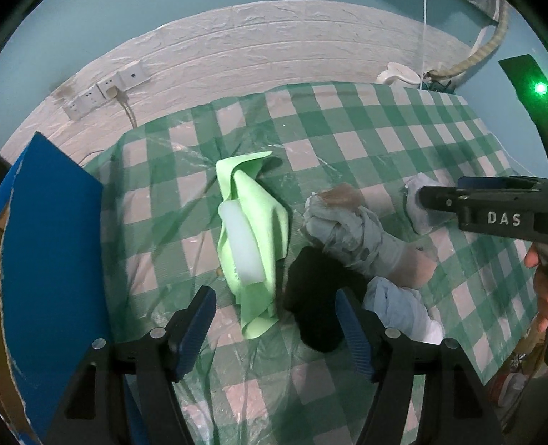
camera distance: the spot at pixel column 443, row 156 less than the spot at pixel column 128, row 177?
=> No
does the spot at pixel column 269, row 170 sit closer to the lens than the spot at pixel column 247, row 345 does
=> No
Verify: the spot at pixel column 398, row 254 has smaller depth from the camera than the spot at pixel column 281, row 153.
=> Yes
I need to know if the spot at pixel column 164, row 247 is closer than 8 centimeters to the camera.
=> No
